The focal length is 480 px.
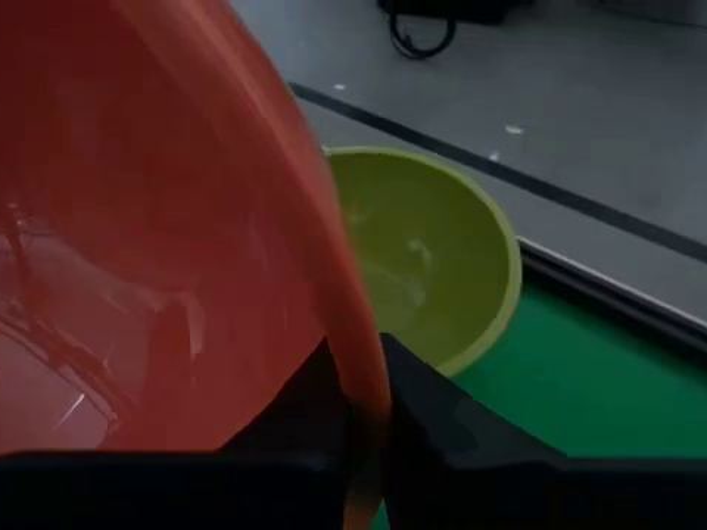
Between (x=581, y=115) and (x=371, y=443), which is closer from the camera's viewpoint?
(x=371, y=443)

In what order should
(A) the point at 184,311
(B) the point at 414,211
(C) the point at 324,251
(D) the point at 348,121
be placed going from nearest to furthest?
1. (C) the point at 324,251
2. (A) the point at 184,311
3. (B) the point at 414,211
4. (D) the point at 348,121

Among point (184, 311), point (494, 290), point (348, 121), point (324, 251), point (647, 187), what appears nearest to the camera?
point (324, 251)

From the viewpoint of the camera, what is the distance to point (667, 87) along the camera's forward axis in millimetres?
1982

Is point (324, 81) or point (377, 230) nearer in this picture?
point (377, 230)

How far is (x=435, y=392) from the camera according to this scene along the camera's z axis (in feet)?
0.250

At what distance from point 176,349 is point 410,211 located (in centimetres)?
22.9

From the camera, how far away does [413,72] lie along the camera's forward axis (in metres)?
2.113

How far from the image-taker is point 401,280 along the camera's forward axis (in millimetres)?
354

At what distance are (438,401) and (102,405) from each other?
13.5 cm

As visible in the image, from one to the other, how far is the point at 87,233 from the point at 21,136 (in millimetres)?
35

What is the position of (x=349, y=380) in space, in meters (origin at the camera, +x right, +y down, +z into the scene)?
(-0.001, 0.019, 0.078)

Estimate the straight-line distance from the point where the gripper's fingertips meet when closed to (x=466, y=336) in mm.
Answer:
182

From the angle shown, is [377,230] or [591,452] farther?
[377,230]

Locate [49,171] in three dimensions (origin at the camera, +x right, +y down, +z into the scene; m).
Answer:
(-0.097, -0.030, 0.145)

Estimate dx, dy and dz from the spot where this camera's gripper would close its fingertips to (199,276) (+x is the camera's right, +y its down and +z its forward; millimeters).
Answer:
(-50, -16, 40)

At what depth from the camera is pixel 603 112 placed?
1.900m

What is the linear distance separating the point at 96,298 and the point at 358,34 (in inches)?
96.74

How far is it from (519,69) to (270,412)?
2305mm

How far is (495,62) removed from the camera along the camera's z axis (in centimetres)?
213.1

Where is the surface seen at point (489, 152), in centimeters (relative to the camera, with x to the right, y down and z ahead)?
(48.7, -40.6, 178.2)

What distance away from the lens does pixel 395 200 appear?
1.156 ft

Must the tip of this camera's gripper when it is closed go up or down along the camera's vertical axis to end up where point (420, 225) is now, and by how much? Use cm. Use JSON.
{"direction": "up", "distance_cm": 4.7}

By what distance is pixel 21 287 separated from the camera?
155 mm

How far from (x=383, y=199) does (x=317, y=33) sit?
7.510ft

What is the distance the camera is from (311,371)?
83mm

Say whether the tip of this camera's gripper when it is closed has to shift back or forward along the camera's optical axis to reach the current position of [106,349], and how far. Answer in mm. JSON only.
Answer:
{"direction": "forward", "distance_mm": 50}
